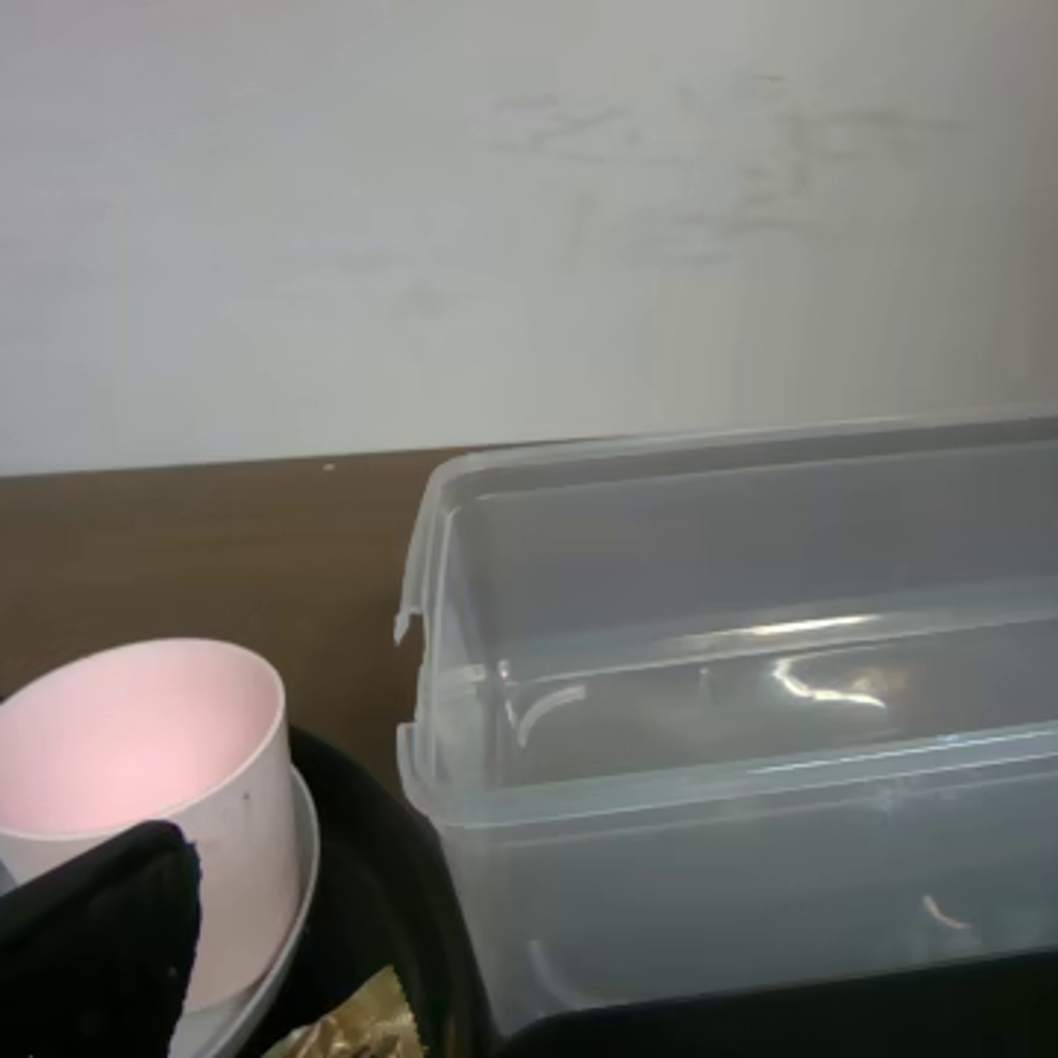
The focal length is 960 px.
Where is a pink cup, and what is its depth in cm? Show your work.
Location: (139, 736)
Opposite edges: (28, 686), (299, 888)
Span in pixels = sqrt((299 - 28)**2 + (888 - 686)**2) = 338 px
True span ~ 9.3 cm
Distance = focal length * true span / span in pixels = 960 * 9.3 / 338 = 26.4 cm
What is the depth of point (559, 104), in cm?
54.0
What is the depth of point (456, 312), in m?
0.59
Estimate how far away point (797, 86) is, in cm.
54.5
